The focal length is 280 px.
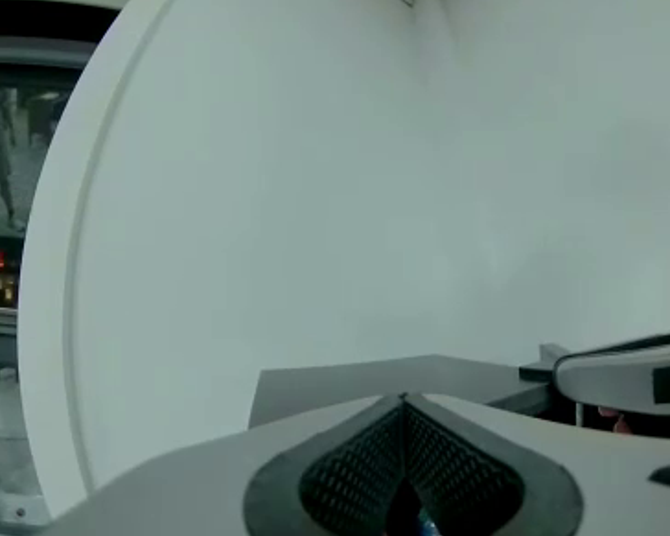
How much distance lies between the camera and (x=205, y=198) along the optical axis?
56.3 centimetres

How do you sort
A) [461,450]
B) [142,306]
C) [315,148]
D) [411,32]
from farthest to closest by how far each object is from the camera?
[411,32]
[315,148]
[142,306]
[461,450]

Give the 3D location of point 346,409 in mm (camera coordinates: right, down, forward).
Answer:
(3, 54, 101)

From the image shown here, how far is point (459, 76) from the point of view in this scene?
2.701ft

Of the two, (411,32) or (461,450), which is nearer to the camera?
(461,450)

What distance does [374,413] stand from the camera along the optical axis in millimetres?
95

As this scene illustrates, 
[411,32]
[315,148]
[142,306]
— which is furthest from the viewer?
[411,32]

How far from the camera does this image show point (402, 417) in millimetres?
99

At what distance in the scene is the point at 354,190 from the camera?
2.397 ft

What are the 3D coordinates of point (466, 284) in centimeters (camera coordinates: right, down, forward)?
(39.7, 5.5, 78.0)

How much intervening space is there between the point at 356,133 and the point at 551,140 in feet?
1.851

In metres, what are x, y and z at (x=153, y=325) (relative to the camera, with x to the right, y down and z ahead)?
(-0.339, 0.106, 0.491)

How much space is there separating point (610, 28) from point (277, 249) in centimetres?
109.9

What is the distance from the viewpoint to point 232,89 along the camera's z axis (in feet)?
2.002

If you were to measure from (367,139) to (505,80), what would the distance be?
511 mm

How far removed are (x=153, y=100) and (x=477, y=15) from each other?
1.155 metres

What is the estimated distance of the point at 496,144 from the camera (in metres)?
0.712

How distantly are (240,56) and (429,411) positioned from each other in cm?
85.9

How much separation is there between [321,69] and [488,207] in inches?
26.20

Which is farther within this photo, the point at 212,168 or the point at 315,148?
the point at 315,148

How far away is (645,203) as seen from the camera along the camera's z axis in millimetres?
375

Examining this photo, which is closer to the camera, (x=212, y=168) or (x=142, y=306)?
(x=142, y=306)

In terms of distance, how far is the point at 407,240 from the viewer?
2.596 ft
